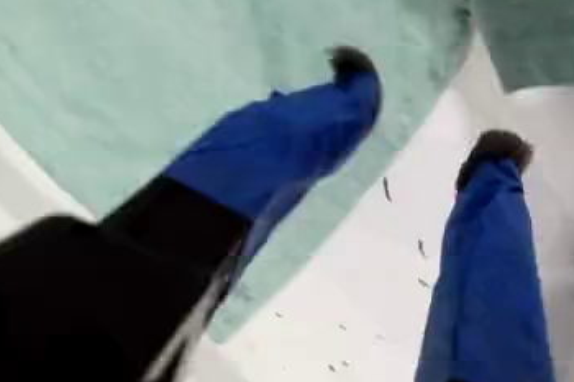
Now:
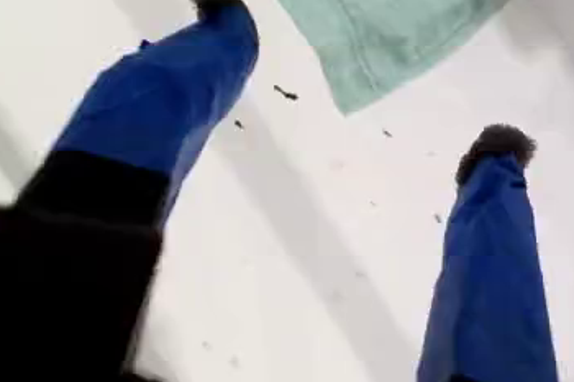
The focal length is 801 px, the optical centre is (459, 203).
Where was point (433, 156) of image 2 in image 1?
[281, 300]
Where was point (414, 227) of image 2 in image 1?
[285, 356]
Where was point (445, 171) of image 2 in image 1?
[292, 308]
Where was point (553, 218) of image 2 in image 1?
[374, 319]
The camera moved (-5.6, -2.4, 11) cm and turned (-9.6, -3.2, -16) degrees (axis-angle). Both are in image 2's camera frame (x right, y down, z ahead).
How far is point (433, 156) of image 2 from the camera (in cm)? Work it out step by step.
Match in image 1: (281, 300)
Lens distortion: small
Corrected for the turn = (281, 300) rotated by (9.6, 3.2, 16) degrees = (326, 121)
Parallax in x = 326 - 433 = -107 px
Pixels from centre = 326 - 459 = -133 px
Depth = (focal length * move right - pixels from centre * move ahead) / parallax = (801 * (-5.6) - (-133) * 11) / (-107) = (-4485.6 - (-1463)) / (-107) = -3022.6 / (-107) = 28.2 cm
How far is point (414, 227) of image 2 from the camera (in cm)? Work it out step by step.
Match in image 1: (285, 356)
Lens distortion: small
Corrected for the turn = (285, 356) rotated by (9.6, 3.2, 16) degrees = (317, 175)
Parallax in x = 317 - 414 = -97 px
Pixels from centre = 317 - 459 = -142 px
Depth = (focal length * move right - pixels from centre * move ahead) / parallax = (801 * (-5.6) - (-142) * 11) / (-97) = (-4485.6 - (-1562)) / (-97) = -2923.6 / (-97) = 30.1 cm
